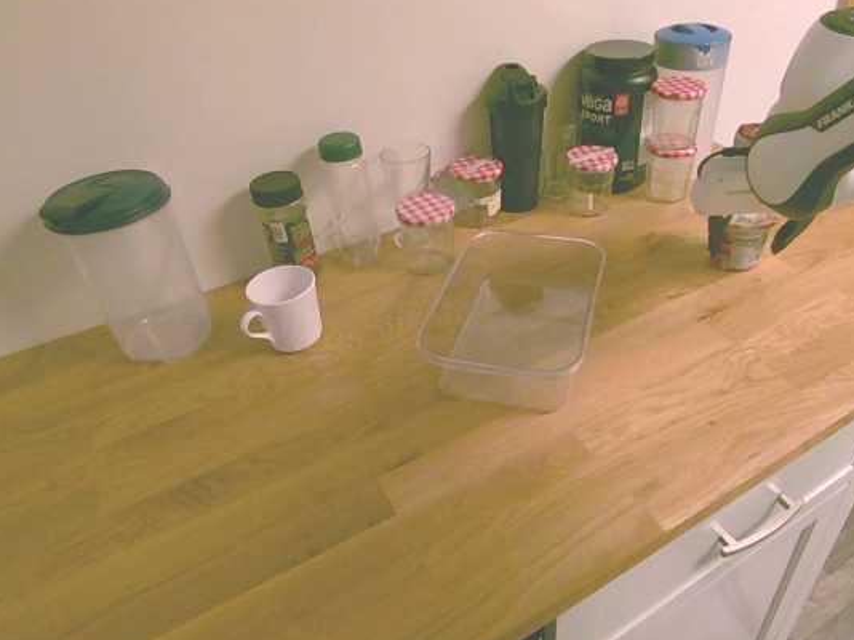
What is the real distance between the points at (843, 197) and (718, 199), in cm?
19.8
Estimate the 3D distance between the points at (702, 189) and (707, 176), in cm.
1.6
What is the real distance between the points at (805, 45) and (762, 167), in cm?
14.0
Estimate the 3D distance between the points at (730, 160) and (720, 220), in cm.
9.6
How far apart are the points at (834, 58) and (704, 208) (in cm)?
22.4
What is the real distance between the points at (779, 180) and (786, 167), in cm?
1.3
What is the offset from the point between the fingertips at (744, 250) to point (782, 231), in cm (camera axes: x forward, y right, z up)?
-2.8, 3.9, 2.3
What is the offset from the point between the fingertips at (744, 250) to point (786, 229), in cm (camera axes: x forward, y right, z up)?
-3.7, 3.9, 2.5
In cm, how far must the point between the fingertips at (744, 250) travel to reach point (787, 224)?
6.5
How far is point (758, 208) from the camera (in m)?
0.775
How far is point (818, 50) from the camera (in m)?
0.597
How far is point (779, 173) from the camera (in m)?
0.565
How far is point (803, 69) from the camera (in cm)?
61.8
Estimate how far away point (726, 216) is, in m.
0.797
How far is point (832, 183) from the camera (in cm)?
54.0
